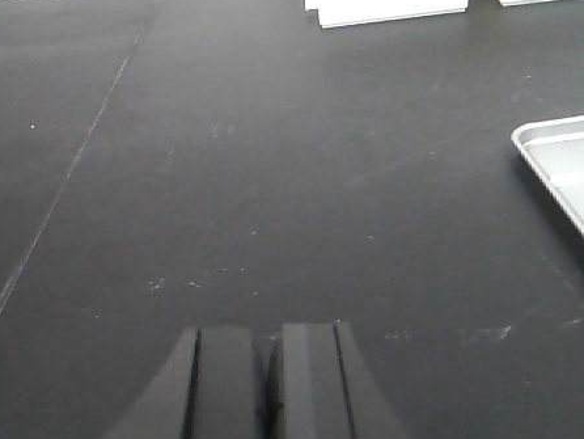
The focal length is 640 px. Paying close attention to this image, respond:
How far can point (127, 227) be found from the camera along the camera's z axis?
374 mm

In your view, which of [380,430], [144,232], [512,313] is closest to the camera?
[380,430]

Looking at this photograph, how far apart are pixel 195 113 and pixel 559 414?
326mm

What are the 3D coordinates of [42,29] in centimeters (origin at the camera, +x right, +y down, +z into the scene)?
(-26.7, -20.4, 68.1)

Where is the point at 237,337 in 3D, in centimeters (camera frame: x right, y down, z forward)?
(-0.9, 2.0, 11.0)

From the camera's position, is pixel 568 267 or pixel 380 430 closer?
pixel 380 430

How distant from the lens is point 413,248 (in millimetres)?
332

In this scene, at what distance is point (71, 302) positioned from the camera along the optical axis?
328 mm

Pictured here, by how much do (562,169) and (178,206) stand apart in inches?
8.65

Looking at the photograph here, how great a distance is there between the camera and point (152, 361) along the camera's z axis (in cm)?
29.1

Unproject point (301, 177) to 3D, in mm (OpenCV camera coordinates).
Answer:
(6, -26, 396)

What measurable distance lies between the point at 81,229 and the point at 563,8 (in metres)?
0.433

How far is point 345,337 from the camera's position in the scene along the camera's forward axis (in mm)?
107

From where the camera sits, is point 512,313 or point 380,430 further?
point 512,313

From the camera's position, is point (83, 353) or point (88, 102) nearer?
point (83, 353)

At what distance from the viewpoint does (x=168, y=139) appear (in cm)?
45.3

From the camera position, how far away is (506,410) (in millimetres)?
253

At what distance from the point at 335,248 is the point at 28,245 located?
0.179 metres

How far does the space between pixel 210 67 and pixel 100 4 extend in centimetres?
25.8

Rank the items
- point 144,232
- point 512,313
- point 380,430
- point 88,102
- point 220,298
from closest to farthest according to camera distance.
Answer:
point 380,430 → point 512,313 → point 220,298 → point 144,232 → point 88,102

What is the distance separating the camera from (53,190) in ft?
1.365

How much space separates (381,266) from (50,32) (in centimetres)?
50.9

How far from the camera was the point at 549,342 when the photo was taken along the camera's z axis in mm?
276
